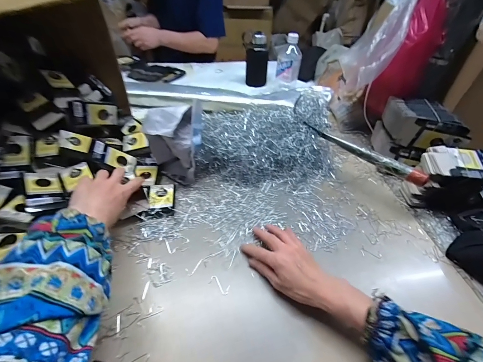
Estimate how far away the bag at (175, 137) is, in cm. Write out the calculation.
Edges: (183, 105), (183, 184)
Real span ≈ 16.6 cm
Span in pixels = 184 − 105 = 79 px
Focal length ≈ 240 px
Depth = focal length × real span ÷ span in pixels = 240 × 16.6 ÷ 79 = 50.4 cm
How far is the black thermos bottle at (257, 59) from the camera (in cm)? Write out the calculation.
Edges: (254, 31), (258, 87)
Real span ≈ 20.6 cm
Span in pixels = √((258 − 254)² + (87 − 31)²) = 56 px
Depth = focal length × real span ÷ span in pixels = 240 × 20.6 ÷ 56 = 88.3 cm
